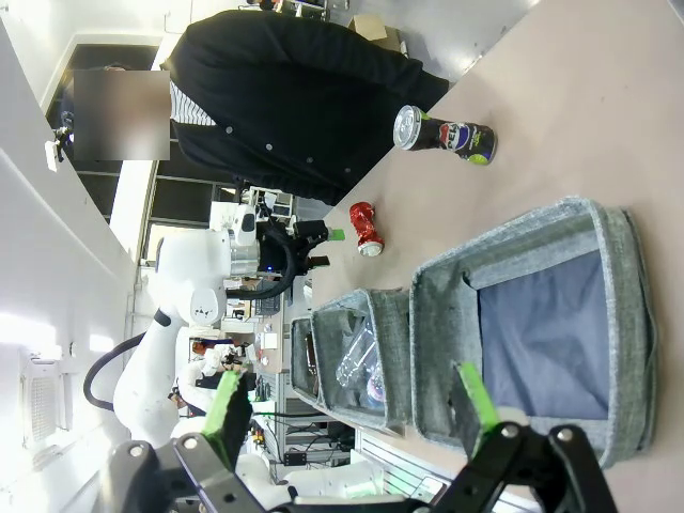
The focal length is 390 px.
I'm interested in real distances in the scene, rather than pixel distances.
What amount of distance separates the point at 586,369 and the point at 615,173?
18.9 centimetres

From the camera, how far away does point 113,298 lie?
14.086 feet

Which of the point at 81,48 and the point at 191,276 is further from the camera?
the point at 81,48

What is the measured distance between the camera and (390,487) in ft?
2.923

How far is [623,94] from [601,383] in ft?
0.910

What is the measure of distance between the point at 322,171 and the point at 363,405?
0.551m

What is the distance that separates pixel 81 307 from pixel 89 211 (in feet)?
3.171

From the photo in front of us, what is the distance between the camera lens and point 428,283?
49.1cm

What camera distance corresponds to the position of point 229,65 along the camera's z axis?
67.9 cm

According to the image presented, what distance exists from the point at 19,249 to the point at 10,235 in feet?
0.562

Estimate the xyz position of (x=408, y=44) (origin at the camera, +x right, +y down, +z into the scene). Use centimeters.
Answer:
(44.8, -149.6, 228.5)

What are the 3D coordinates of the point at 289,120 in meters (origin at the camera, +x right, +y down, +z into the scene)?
(-0.116, -0.312, 0.783)

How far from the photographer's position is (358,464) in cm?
102.0

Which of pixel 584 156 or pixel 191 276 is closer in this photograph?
pixel 584 156

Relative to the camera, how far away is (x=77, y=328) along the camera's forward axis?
3088 mm

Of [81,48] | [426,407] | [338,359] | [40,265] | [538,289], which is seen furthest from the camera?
[81,48]

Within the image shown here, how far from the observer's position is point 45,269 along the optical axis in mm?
2401

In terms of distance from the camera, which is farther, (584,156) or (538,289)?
(538,289)

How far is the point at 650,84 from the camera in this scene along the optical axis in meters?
0.243

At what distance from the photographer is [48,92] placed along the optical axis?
10.312 ft

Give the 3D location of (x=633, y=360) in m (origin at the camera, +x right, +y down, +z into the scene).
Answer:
(0.215, 0.071, 0.221)

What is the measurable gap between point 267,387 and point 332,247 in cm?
187.2

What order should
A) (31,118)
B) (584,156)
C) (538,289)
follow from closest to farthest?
(584,156) → (538,289) → (31,118)
